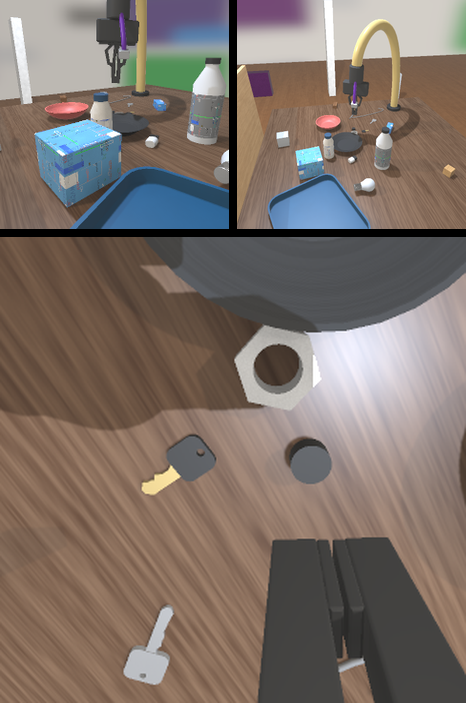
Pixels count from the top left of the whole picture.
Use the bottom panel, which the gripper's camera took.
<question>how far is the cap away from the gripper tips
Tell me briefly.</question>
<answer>Estimated at 4.0 inches.</answer>
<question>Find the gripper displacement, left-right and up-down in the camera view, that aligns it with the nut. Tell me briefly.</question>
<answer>0.3 inches to the left and 0.7 inches up.</answer>
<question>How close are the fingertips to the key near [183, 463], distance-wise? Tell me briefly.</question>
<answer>Roughly 4.8 inches.</answer>
